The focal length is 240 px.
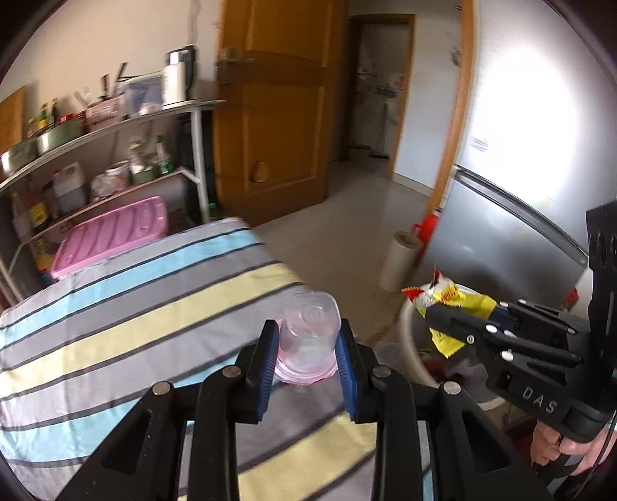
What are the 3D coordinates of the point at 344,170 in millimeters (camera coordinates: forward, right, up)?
(2408, 420, 1030)

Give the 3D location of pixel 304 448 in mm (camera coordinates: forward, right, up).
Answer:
(152, 0, -150)

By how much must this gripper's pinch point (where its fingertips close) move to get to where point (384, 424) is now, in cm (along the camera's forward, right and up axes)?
(-7.6, 2.3, -1.1)

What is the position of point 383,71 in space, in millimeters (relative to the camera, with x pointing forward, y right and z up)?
(2435, 1125, 2785)

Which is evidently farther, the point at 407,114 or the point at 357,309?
the point at 407,114

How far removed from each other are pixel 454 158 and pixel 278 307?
1.14 metres

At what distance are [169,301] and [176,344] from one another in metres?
0.07

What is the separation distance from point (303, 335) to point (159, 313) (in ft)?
0.72

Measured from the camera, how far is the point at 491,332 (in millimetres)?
94

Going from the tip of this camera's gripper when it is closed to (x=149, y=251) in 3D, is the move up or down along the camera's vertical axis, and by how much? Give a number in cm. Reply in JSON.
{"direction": "up", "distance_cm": 5.7}

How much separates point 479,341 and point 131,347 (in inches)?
12.12

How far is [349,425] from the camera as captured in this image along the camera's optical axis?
169 millimetres

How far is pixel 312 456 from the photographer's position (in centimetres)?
14.7

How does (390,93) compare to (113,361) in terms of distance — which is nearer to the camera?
(113,361)

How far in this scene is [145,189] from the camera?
93.5 centimetres

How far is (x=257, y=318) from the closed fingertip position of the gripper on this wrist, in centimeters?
13.5

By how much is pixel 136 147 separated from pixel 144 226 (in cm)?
38.4

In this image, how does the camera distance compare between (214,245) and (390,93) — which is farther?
(390,93)

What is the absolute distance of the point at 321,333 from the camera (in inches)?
4.30

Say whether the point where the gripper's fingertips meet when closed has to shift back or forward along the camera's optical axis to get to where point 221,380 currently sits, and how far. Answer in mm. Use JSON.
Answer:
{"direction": "back", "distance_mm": 59}

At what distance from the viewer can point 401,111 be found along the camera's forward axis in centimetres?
187.7

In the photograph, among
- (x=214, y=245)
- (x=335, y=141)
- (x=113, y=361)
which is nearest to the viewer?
(x=113, y=361)

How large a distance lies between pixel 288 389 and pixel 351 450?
0.08m

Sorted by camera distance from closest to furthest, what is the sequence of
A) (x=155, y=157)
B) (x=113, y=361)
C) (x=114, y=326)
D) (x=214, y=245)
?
1. (x=113, y=361)
2. (x=114, y=326)
3. (x=214, y=245)
4. (x=155, y=157)

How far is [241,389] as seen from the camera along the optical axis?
0.237ft

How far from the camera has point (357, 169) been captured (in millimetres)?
2482

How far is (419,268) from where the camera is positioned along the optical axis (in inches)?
28.20
